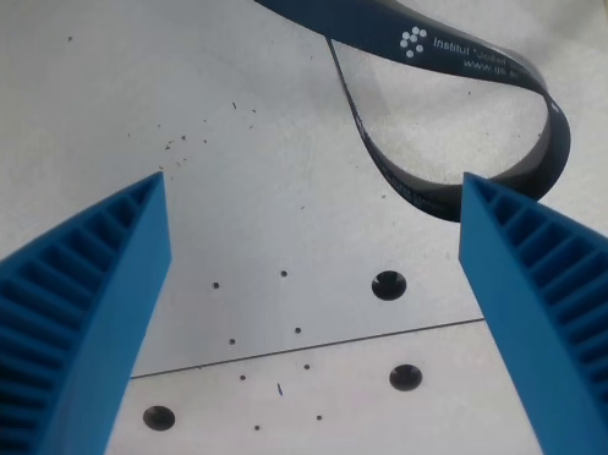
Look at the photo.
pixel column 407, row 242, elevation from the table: 0 millimeters
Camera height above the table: 325 millimeters
